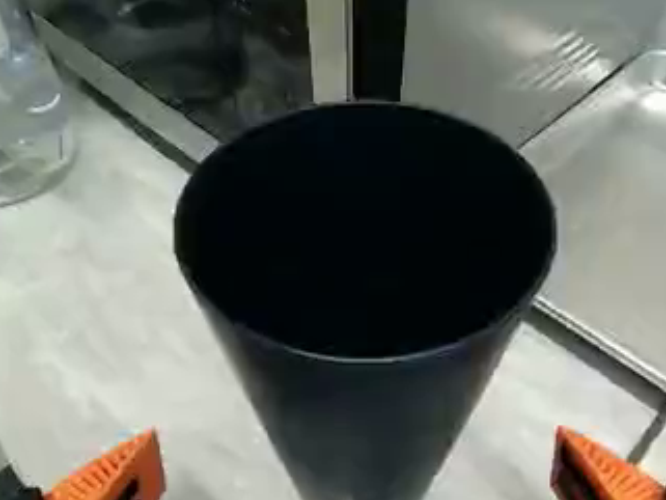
I'd like the distance from the camera to point (606, 191).
A. 218 millimeters
B. 129 millimeters
C. 368 millimeters
C. 368 millimeters
Does the camera see point (550, 108) at a greater distance than point (650, 46)?
A. No
B. Yes
A. No
Compared with point (604, 121), is point (546, 399) farther from the camera?
A. No
B. Yes
A. No
